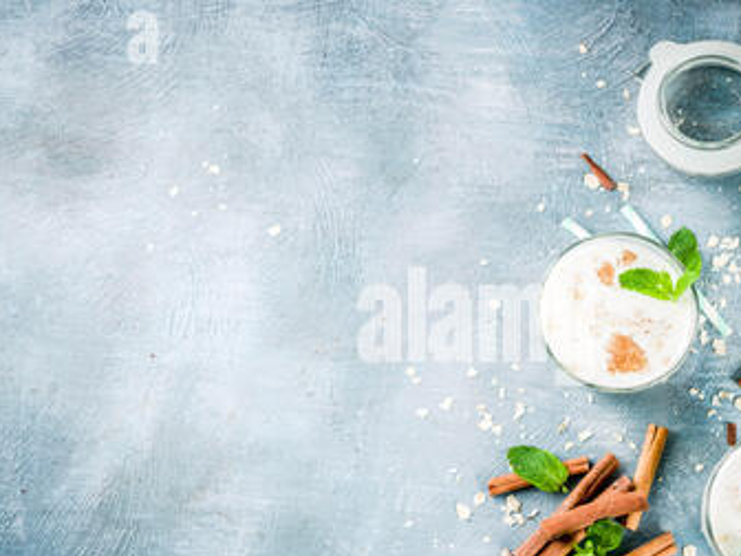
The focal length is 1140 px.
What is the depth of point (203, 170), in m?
0.634
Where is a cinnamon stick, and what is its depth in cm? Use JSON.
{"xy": [567, 504], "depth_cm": 61.0}
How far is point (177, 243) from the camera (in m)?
0.634
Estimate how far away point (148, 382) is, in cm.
63.2
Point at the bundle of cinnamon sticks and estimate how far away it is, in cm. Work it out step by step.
Position in the image: (596, 508)
Endpoints: (512, 552), (651, 486)
Span in pixels = √((651 - 512)² + (552 - 486)²) = 154 px
Real span ≈ 8.2 cm
Distance = focal length · real span / span in pixels = 1140 · 8.2 / 154 = 60.7 cm
